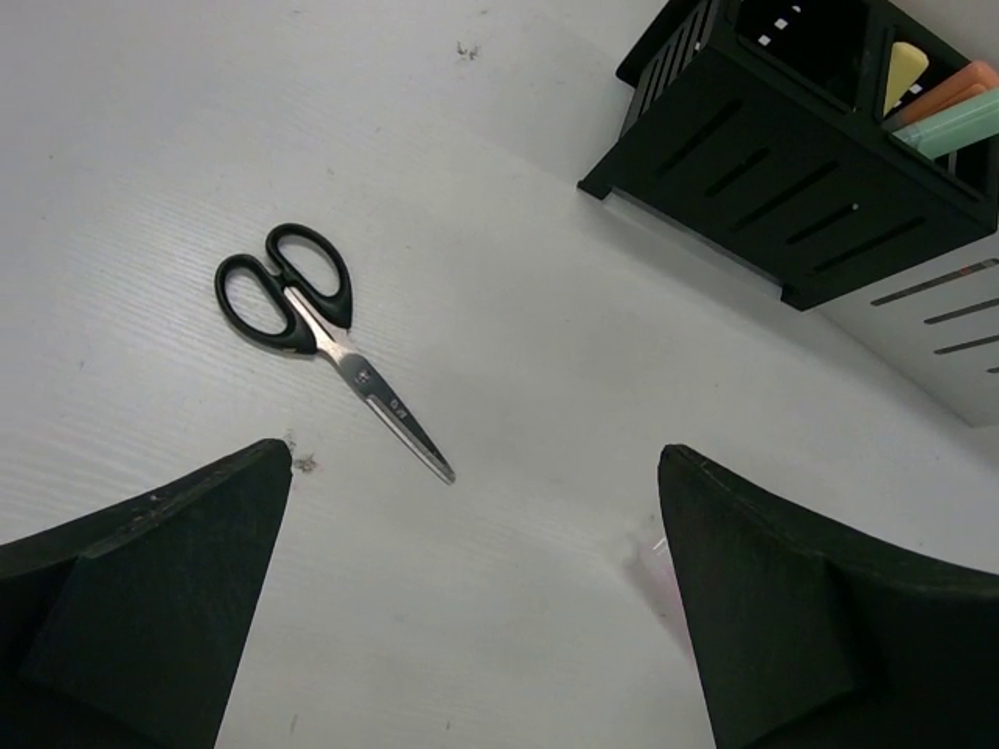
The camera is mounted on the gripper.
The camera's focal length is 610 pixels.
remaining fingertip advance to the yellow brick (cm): No yellow brick in view
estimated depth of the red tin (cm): Not found
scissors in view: Yes
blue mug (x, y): Not found
